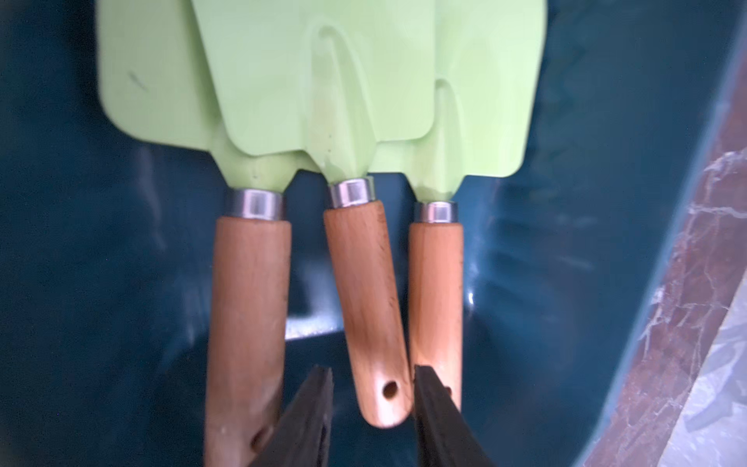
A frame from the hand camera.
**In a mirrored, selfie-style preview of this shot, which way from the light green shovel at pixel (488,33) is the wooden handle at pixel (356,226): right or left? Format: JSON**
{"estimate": "right"}

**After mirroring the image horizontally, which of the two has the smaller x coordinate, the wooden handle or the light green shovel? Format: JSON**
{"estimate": "the light green shovel"}

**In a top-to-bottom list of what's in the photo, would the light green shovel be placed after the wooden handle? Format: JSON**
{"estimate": "no"}

